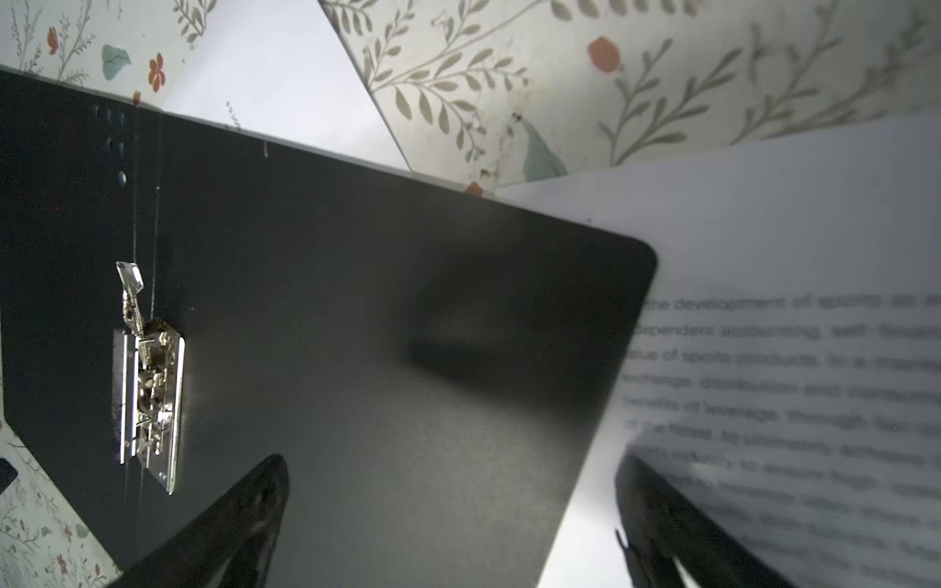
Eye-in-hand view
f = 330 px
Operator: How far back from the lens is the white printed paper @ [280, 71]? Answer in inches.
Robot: 5.4 inches
